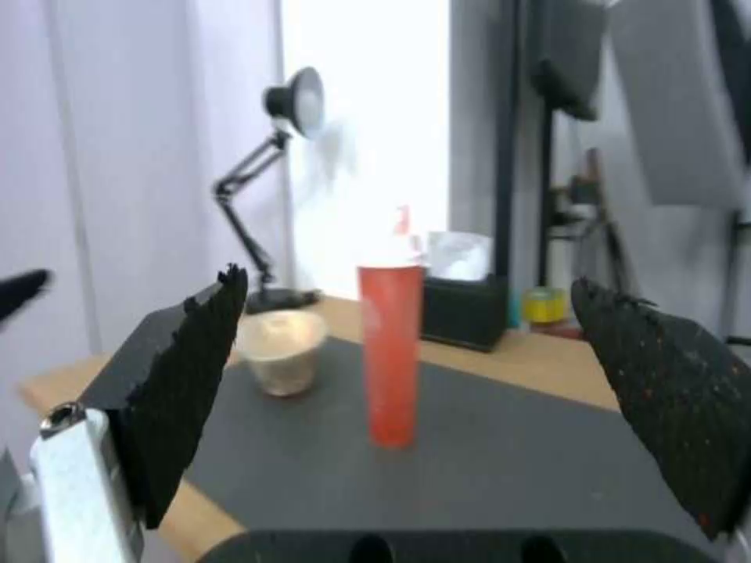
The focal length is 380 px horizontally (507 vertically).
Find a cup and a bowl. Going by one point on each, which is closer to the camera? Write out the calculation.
Cup: pixel (389, 288), depth ≈ 42.4 cm
Bowl: pixel (280, 342), depth ≈ 68.6 cm
Compare the depths: 42.4 < 68.6
Closer to the camera: cup
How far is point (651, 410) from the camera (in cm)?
9.0
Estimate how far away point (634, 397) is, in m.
0.095
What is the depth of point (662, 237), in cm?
233.1
